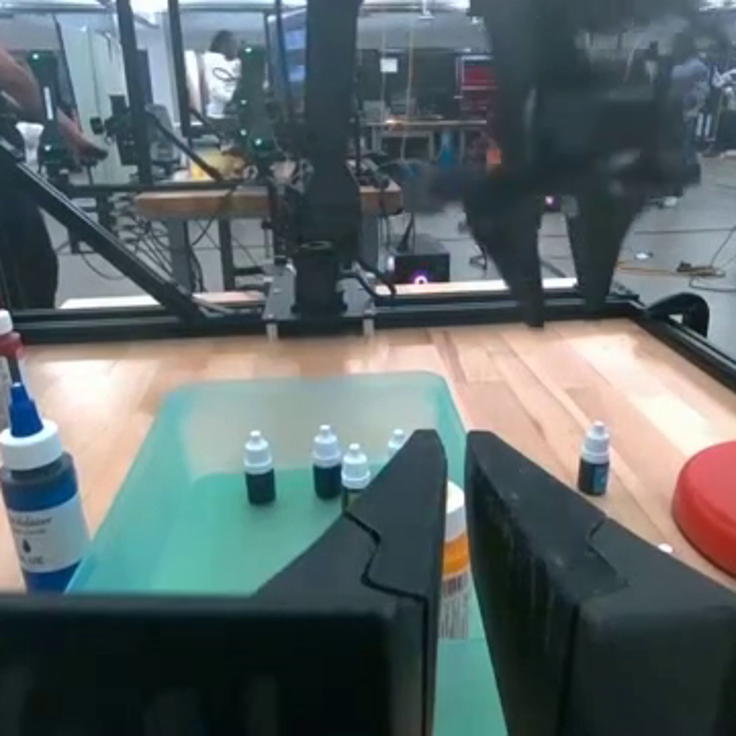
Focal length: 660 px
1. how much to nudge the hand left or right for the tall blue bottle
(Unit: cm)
16.1 centimeters left
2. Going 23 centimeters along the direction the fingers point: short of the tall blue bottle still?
no
